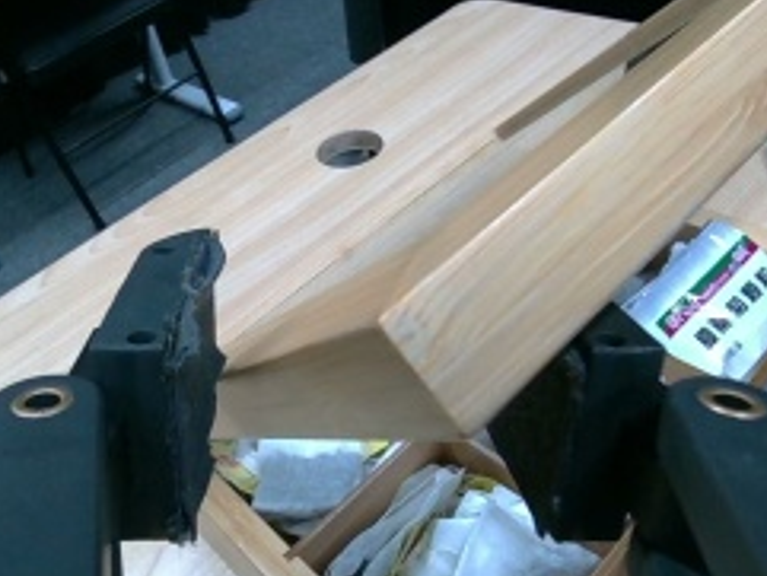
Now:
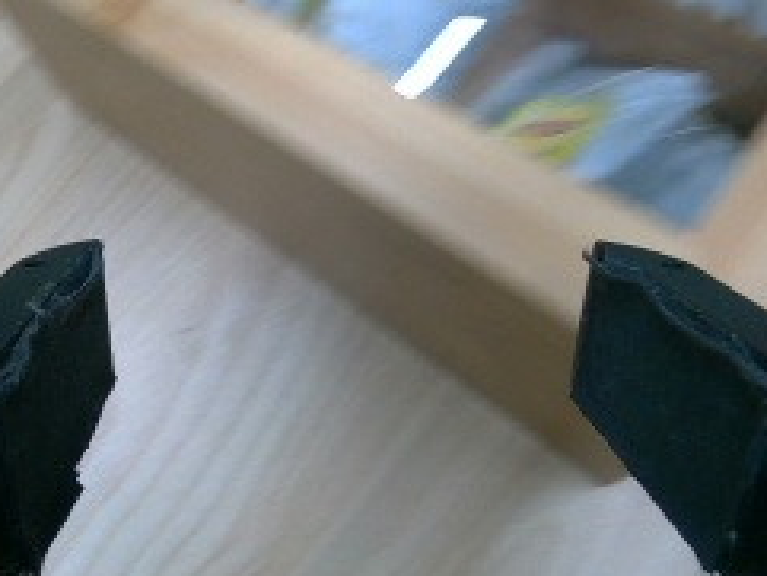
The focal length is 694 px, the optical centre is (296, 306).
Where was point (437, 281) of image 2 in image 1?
out of view
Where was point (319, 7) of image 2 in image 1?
[421, 540]
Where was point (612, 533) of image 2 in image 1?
out of view
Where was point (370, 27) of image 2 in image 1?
[463, 568]
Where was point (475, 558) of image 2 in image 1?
out of view
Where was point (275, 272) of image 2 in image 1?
out of view
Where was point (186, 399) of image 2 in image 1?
out of view
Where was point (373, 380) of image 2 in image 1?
out of view
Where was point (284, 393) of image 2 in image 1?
out of view
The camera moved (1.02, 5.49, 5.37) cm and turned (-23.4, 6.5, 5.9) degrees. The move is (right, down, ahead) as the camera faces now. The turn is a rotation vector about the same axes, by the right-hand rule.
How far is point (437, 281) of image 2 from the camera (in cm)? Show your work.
In image 1: out of view, so can't triangulate
Depth ≈ 15.0 cm
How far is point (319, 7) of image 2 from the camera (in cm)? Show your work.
In image 1: (421, 540)
Lens distortion: small
Corrected for the turn = (421, 540) rotated by (23.4, -6.5, -5.9) degrees = (344, 238)
Disparity in y = 238 − 7 = 231 px
Pixels from centre = 238 − 306 = -68 px
Depth = (focal length × move down − pixels from centre × move ahead) ÷ disparity = (694 × 5.49 − (-68) × 5.37) ÷ 231 = (3810.06 − (-365.16)) ÷ 231 = 4175.22 ÷ 231 = 18.1 cm
